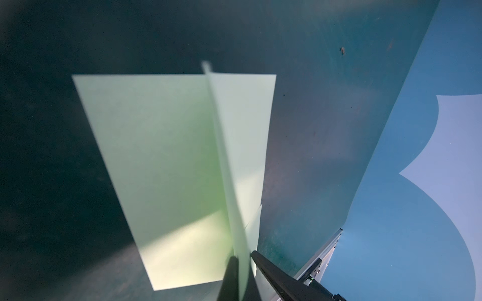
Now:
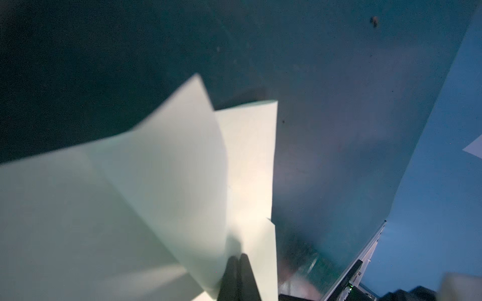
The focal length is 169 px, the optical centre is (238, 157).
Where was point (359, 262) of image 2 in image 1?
[319, 260]
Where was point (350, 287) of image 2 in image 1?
[310, 279]
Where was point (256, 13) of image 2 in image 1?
[281, 11]
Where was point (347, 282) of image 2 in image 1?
[308, 275]
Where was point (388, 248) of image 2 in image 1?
[342, 251]
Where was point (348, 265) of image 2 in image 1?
[309, 257]
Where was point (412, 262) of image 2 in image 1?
[359, 263]
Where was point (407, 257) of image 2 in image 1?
[355, 259]
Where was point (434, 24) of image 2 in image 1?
[378, 62]
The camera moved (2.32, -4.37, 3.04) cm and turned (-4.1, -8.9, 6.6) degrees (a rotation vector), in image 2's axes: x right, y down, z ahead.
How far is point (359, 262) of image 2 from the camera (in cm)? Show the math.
In image 1: (319, 260)
Lens distortion: small, but non-square pixels can throw off triangulation
Depth ≈ 42.6 cm
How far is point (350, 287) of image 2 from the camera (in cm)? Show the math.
In image 1: (310, 279)
Lens distortion: small, but non-square pixels can throw off triangulation
Depth ≈ 37.7 cm
